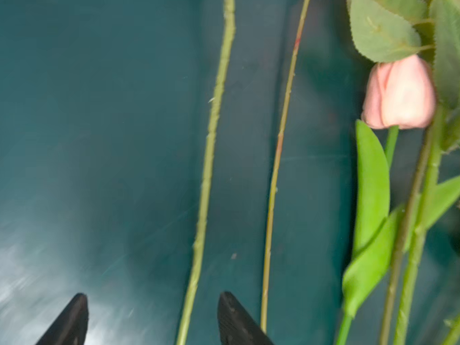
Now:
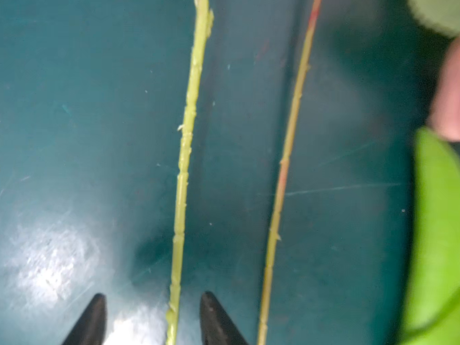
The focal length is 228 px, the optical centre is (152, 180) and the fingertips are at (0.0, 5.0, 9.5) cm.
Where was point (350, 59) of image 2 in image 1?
[314, 75]
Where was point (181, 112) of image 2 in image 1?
[212, 89]
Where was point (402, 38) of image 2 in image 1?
[344, 65]
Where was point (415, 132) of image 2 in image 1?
[354, 123]
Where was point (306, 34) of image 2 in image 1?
[292, 52]
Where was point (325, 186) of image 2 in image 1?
[304, 155]
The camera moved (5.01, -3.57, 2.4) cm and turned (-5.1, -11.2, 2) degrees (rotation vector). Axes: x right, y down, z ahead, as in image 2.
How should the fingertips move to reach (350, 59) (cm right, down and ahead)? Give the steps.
In image 1: (314, 75)
Lens distortion: small
With the camera's turn undone = (314, 75) rotated by (5.1, 11.2, -2) degrees = (400, 18)
Disparity in x = 400 - 350 = 50 px
Pixels from centre = 400 - 152 = 248 px
Depth = (focal length · move right - pixels from centre · move ahead) / disparity = (228 · 5.01 - 248 · 2.4) / 50 = (1142.28 - 595.2) / 50 = 547.08 / 50 = 10.9 cm
Right of the camera ≈ 9.5 cm
Down from the camera ≈ -5.4 cm
From the fingertips = (right, down, depth) - fingertips = (9.5, -5.4, 10.9) - (0.0, 5.0, 9.5) = (9.5, -10.4, 1.4) cm
If I closed now, would that point be between the fingertips? no
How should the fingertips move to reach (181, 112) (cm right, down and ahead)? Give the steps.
In image 1: (212, 89)
Lens distortion: small
With the camera's turn undone = (212, 89) rotated by (5.1, 11.2, -2) degrees = (263, 53)
Disparity in x = 263 - 181 = 82 px
Pixels from centre = 263 - 152 = 111 px
Depth = (focal length · move right - pixels from centre · move ahead) / disparity = (228 · 5.01 - 111 · 2.4) / 82 = (1142.28 - 266.4) / 82 = 875.88 / 82 = 10.7 cm
Right of the camera ≈ 1.4 cm
Down from the camera ≈ -3.0 cm
From the fingertips = (right, down, depth) - fingertips = (1.4, -3.0, 10.7) - (0.0, 5.0, 9.5) = (1.4, -8.0, 1.2) cm
If I closed now, would that point be between the fingertips? no
